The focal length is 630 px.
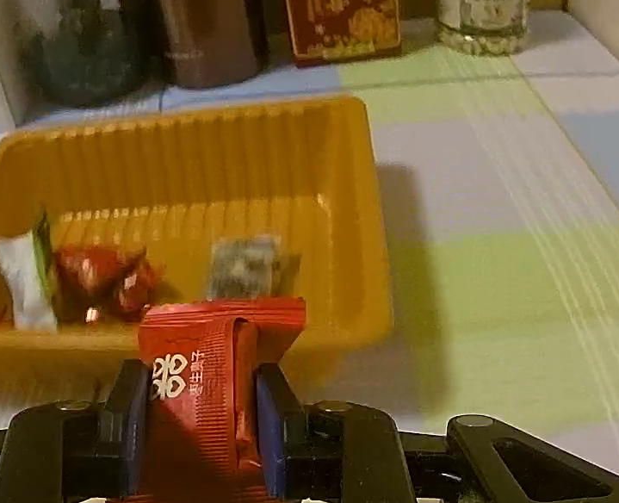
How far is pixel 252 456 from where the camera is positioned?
0.417 ft

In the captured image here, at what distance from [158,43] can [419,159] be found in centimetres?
28.3

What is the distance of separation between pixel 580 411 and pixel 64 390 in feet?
0.927

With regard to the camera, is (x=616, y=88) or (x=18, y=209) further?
(x=616, y=88)

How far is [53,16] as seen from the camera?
52.4cm

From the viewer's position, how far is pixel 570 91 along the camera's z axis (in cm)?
54.4

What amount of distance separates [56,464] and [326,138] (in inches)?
14.78

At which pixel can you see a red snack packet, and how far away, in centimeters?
(202, 387), 13.4 centimeters

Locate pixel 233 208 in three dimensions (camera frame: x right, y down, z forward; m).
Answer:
(-0.054, -0.031, 0.457)

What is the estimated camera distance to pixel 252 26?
1.924ft

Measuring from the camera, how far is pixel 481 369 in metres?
0.336

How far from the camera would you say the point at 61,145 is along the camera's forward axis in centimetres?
44.2

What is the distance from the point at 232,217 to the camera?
0.448 meters

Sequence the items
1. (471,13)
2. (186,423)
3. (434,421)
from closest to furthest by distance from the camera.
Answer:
(186,423)
(434,421)
(471,13)

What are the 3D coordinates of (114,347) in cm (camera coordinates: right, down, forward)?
(-8.8, 4.4, 28.3)

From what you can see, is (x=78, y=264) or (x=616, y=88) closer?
(x=78, y=264)

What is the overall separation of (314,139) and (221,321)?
0.999 feet

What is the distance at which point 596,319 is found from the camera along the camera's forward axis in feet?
1.159
